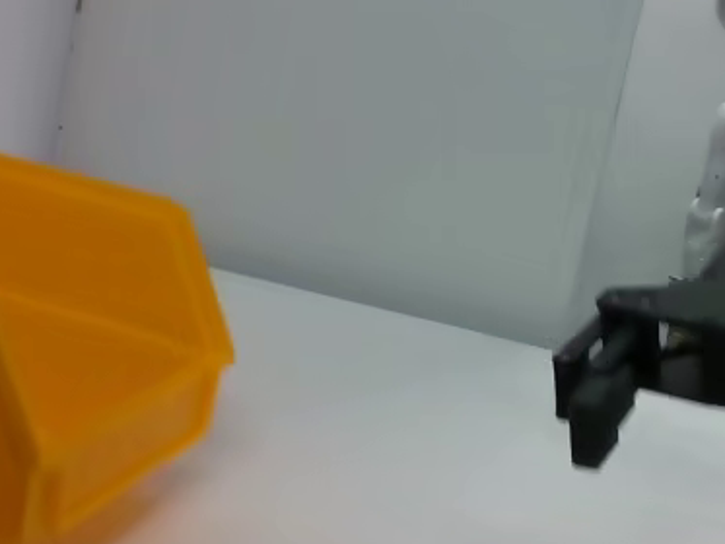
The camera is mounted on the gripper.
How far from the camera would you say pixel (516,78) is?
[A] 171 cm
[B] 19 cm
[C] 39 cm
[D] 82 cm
D
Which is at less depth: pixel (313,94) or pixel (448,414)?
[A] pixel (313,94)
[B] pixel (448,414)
B
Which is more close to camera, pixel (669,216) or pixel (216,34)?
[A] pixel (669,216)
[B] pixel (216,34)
B
